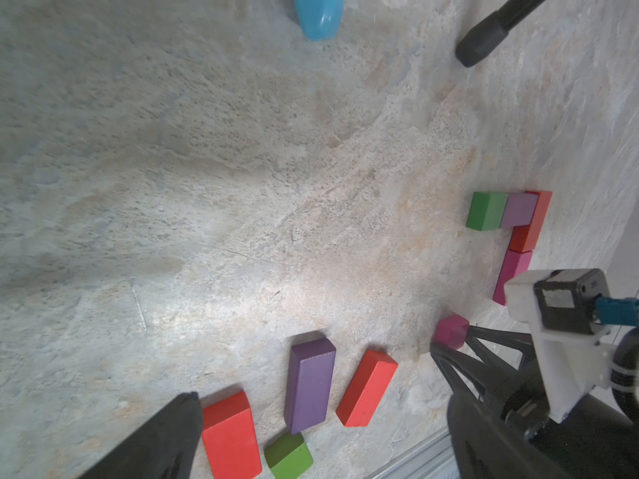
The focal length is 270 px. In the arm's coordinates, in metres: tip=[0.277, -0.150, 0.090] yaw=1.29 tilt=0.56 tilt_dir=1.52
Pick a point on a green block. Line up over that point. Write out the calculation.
Green block: at (486, 210)
Spot straight below the gripper: (256, 302)
Error right in the image ≈ 0.193 m
Error up in the image ≈ 0.034 m
Image right, in the arm's axes = (cos(yaw), sin(yaw)) = (cos(1.29), sin(1.29)) = (0.277, 0.961)
Image up, in the arm's axes = (-sin(yaw), cos(yaw)) = (-0.961, 0.277)
Move = error right × image right + error up × image up = 0.193 × (0.277, 0.961) + 0.034 × (-0.961, 0.277) = (0.021, 0.195) m
Goal = tip + move = (0.277, -0.150) + (0.021, 0.195) = (0.298, 0.045) m
Length of the move = √(0.021² + 0.195²) = 0.196 m
Lined up before the move (within 0.02 m)? 0.196 ≥ 0.02, so no
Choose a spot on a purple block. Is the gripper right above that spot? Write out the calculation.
Purple block: at (310, 360)
Spot straight below the gripper: (256, 302)
Error right in the image ≈ 0.027 m
Error up in the image ≈ -0.041 m
Image right, in the arm's axes = (cos(yaw), sin(yaw)) = (cos(1.29), sin(1.29)) = (0.277, 0.961)
Image up, in the arm's axes = (-sin(yaw), cos(yaw)) = (-0.961, 0.277)
Move = error right × image right + error up × image up = 0.027 × (0.277, 0.961) + (-0.041) × (-0.961, 0.277) = (0.047, 0.015) m
Goal = tip + move = (0.277, -0.150) + (0.047, 0.015) = (0.324, -0.135) m
Length of the move = √(0.047² + 0.015²) = 0.049 m
Lined up (within 0.02 m)? 0.049 ≥ 0.02, so no
